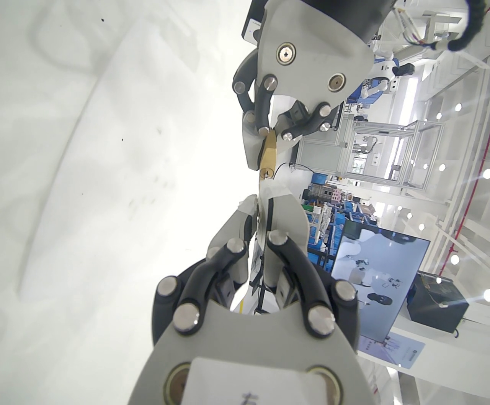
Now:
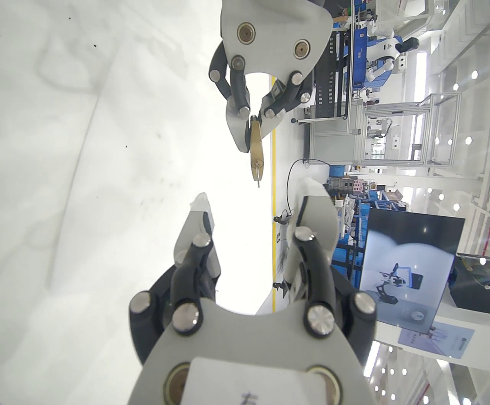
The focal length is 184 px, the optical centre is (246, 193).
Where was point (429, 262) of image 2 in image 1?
[391, 275]
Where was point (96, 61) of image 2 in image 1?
[101, 37]
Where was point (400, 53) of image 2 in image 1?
[395, 76]
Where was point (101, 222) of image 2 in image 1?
[84, 221]
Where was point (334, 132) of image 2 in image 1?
[322, 141]
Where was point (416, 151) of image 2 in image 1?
[394, 171]
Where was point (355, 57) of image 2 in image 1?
hidden
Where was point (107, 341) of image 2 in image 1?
[79, 345]
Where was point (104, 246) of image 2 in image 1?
[85, 247]
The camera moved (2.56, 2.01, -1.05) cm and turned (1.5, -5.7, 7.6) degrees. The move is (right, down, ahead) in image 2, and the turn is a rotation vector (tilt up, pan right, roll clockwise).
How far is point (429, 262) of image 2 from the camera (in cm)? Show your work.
Same point in image 1: (391, 275)
Lens distortion: too large to triangulate
Depth by eye: about 162.7 cm
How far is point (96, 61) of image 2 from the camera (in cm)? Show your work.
Same point in image 1: (101, 37)
Lens distortion: too large to triangulate
Depth by eye: about 17.6 cm
